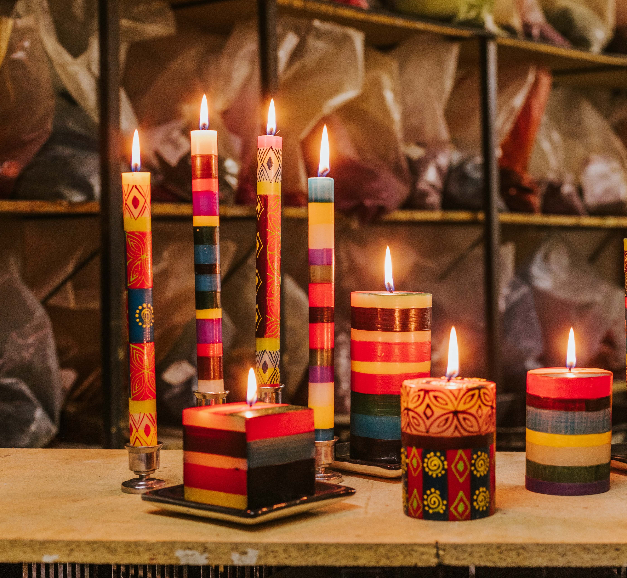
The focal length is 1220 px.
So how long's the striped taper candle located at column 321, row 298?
26.5 cm.
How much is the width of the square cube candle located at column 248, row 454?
7.9 cm.
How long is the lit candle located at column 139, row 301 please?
25.8 cm.
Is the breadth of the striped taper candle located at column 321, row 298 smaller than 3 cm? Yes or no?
Yes.
